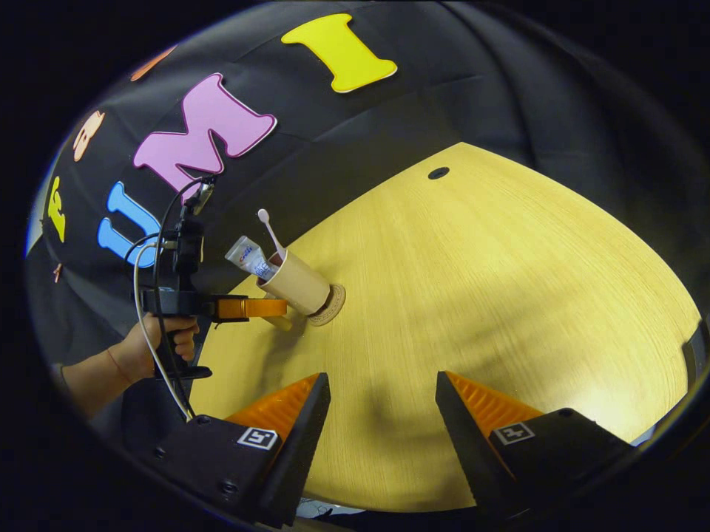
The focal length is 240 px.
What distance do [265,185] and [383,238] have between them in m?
0.370

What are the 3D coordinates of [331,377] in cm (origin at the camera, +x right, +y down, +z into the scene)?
(-3.4, 16.9, 28.7)

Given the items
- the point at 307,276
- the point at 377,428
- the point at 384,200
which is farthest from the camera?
the point at 384,200

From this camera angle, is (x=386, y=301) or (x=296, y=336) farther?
(x=296, y=336)

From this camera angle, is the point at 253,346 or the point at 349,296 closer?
the point at 349,296

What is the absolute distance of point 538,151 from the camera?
38.2cm

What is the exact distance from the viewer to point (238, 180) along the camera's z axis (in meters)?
0.536

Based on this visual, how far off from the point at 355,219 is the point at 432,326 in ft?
1.297

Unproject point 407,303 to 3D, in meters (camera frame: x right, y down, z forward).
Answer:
(0.066, 0.054, 0.296)

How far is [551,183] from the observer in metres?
0.246

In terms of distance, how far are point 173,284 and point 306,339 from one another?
706mm

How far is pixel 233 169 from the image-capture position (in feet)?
1.663

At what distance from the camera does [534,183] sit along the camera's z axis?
271mm

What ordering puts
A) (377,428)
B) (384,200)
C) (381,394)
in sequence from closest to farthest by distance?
(377,428) → (381,394) → (384,200)

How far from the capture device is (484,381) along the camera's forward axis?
165 mm

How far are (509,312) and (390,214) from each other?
13.52 inches

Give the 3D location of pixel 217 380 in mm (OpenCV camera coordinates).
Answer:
(-388, 352, 502)

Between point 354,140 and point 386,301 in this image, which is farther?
point 354,140

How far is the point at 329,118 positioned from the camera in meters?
0.461

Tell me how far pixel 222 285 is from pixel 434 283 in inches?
32.36

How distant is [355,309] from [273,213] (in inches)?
17.77

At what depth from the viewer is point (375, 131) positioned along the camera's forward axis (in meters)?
0.507

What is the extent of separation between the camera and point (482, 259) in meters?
0.260
